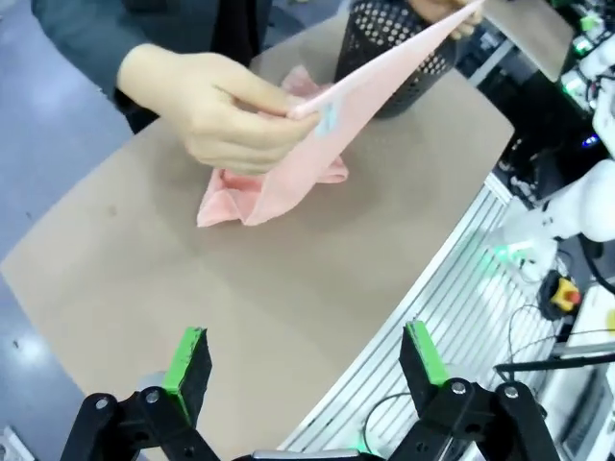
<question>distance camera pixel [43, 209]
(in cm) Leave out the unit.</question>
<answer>133.0</answer>
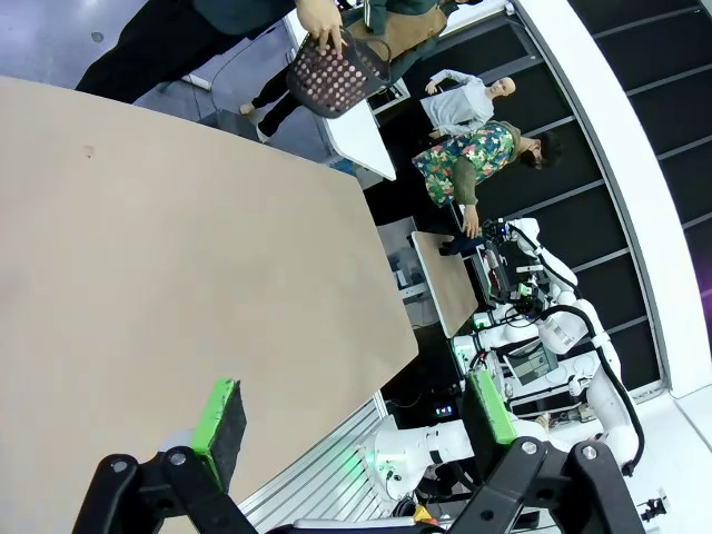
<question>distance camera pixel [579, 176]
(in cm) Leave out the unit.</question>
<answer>424.1</answer>
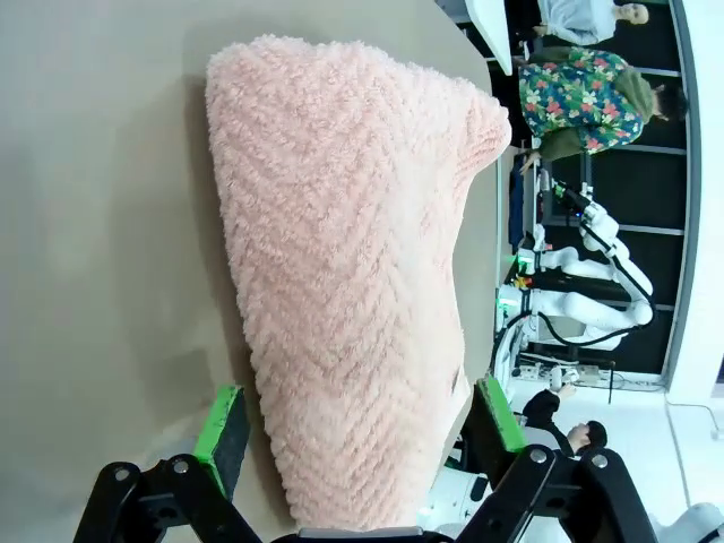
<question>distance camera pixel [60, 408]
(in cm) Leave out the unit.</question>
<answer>9.5</answer>
